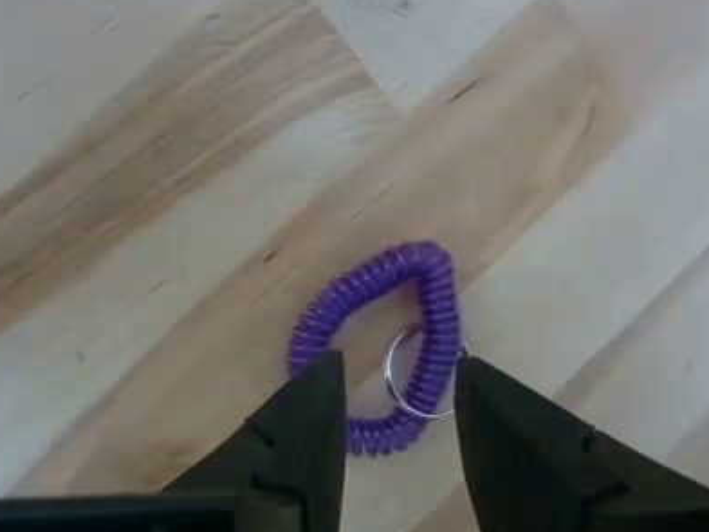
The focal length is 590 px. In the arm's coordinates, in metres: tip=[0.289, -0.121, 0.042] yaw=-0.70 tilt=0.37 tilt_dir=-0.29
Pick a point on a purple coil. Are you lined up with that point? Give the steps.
Purple coil: pixel (412, 262)
Going straight down, the gripper lands at: (349, 329)
Error right in the picture ≈ 0.013 m
Error up in the picture ≈ 0.017 m
Picture right, in the arm's axes = (cos(yaw), sin(yaw)) = (cos(-0.70), sin(-0.70)) = (0.765, -0.644)
Picture up, in the arm's axes = (-sin(yaw), cos(yaw)) = (0.644, 0.765)
Move = error right * picture right + error up * picture up = 0.013 * (0.765, -0.644) + 0.017 * (0.644, 0.765) = (0.021, 0.005) m
New position = tip + move = (0.289, -0.121) + (0.021, 0.005) = (0.310, -0.116) m
Distance to move = sqrt(0.021^2 + 0.005^2) = 0.022 m
Lined up (within 0.02 m)? 0.022 >= 0.02, so no
